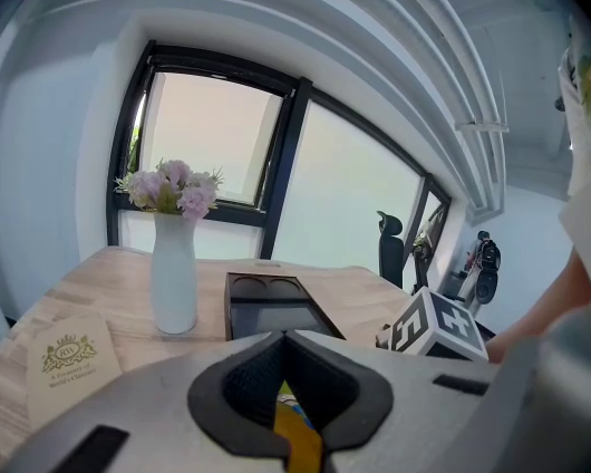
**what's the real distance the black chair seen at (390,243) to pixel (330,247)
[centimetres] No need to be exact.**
47 centimetres

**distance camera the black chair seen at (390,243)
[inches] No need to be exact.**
45 inches

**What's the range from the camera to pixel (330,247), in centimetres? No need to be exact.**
139 centimetres

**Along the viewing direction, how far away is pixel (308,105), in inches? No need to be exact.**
39 inches

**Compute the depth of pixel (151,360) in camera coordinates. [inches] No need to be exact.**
7 inches

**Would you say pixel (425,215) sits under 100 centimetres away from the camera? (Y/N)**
N

